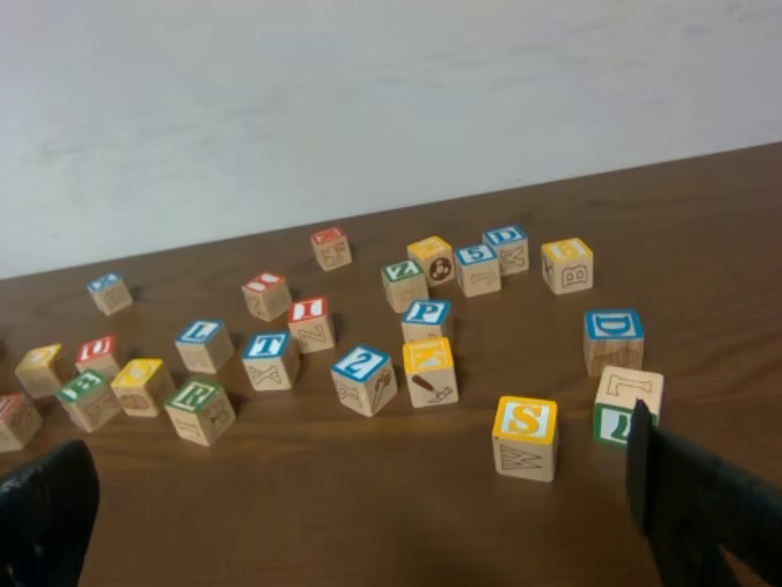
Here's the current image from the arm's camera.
The red-faced cube at (311, 326) sits 404 millimetres from the camera.
A grasp on the block at (525, 437) requires a jaw opening of about 31 millimetres.
Looking through the camera, the block at (525, 437) is about 267 millimetres away.
The width across the red-faced cube at (311, 326) works out to 31 millimetres.
